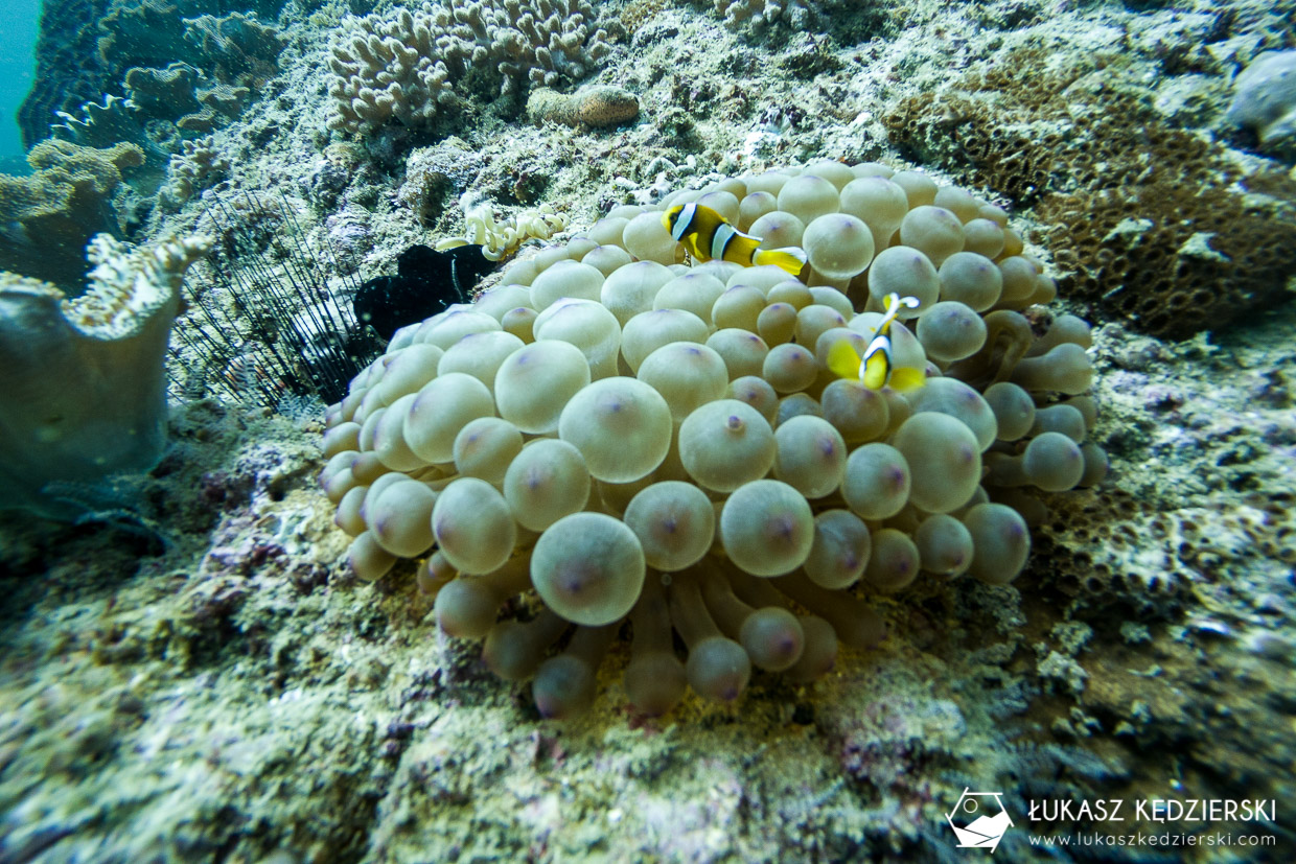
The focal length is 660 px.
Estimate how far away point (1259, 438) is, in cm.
28.7
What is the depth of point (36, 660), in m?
0.231
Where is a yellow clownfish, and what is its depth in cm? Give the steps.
Location: (724, 239)
Endpoints: (662, 216), (801, 267)
Size in pixels = sqrt((801 - 662)^2 + (267 - 216)^2) = 148 px
Real size: about 7.5 cm
Depth = focal length * real size / size in pixels = 660 * 7.5 / 148 = 33.4 cm
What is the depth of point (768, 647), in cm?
22.4
